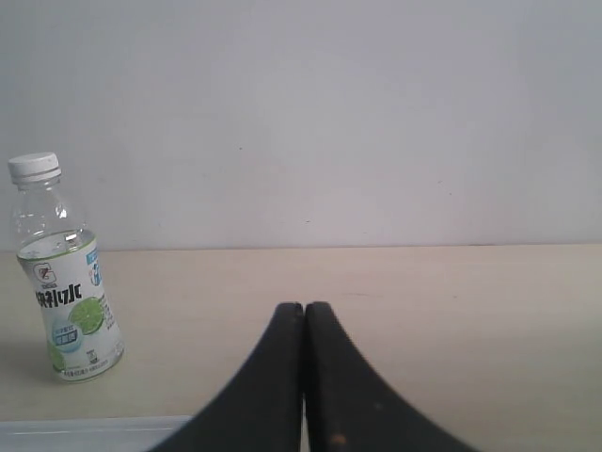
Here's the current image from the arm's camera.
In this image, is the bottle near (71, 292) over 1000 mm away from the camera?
nope
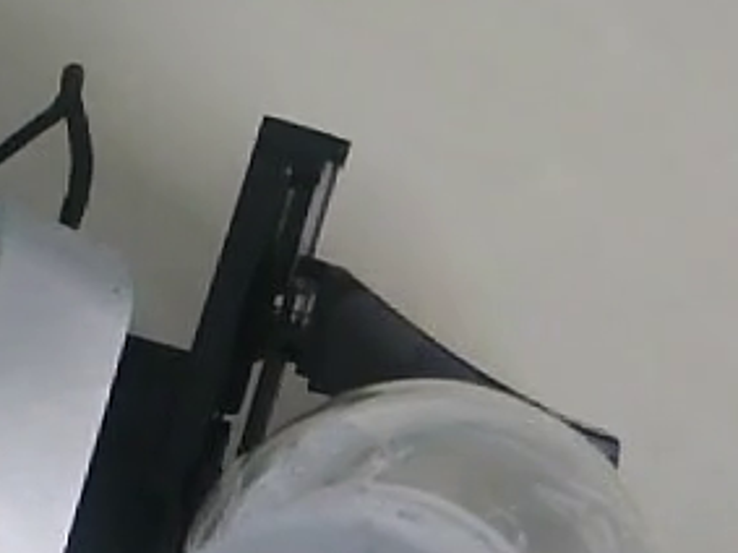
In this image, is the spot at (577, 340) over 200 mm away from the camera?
yep
